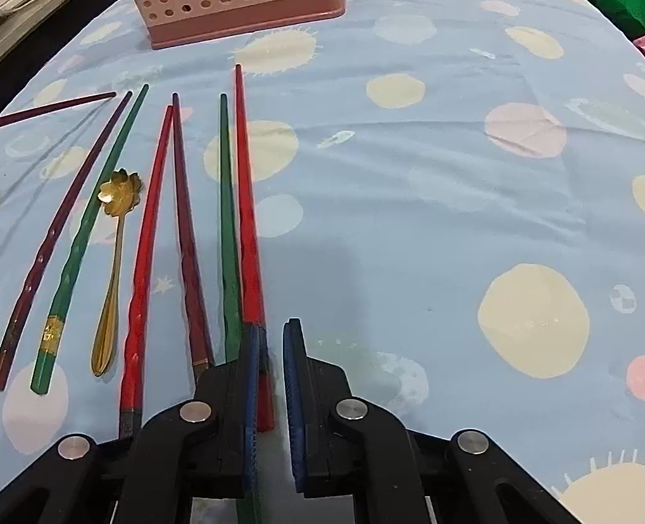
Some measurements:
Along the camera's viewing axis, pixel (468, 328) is 13.7 cm out.
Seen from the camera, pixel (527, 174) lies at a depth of 16.8 cm.
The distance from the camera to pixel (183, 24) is 28.7 cm.
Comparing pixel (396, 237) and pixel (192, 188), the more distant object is pixel (192, 188).
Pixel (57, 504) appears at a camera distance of 4.2 cm.
